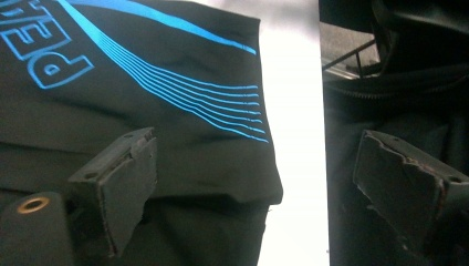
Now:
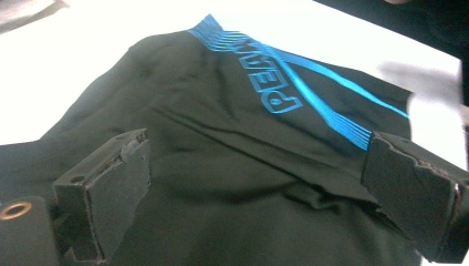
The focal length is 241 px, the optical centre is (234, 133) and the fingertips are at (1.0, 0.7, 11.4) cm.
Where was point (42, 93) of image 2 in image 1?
out of view
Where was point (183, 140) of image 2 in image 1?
out of view
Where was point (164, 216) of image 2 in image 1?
out of view
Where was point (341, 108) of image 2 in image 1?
[164, 58]
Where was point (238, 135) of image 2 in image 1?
out of view
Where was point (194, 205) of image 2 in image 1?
out of view
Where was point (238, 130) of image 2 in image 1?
out of view
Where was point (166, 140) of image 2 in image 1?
out of view
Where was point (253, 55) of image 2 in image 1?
[14, 2]
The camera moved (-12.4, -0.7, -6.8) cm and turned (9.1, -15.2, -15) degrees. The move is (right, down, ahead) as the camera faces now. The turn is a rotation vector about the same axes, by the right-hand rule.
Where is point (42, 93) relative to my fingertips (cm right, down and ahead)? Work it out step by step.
In image 1: out of view, so can't triangulate
Depth ≈ 25.6 cm
Right of the camera ≈ -20.7 cm
Down from the camera ≈ -4.3 cm
Offset = (right, down, depth) − fingertips = (-20.7, -4.3, 25.6) − (1.0, 0.7, 11.4) = (-21.7, -5.0, 14.2) cm
Is that point where the fingertips would close? no
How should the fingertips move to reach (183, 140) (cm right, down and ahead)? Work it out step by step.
In image 1: out of view, so can't triangulate
Depth ≈ 23.4 cm
Right of the camera = (x − centre x) × depth / focal length = (183 − 234) × 23.4 / 241 = -5.0 cm
Down from the camera = (y − centre y) × depth / focal length = (140 − 133) × 23.4 / 241 = 0.7 cm
Offset = (right, down, depth) − fingertips = (-5.0, 0.7, 23.4) − (1.0, 0.7, 11.4) = (-6.0, 0.0, 12.0) cm
Is that point where the fingertips would close? no
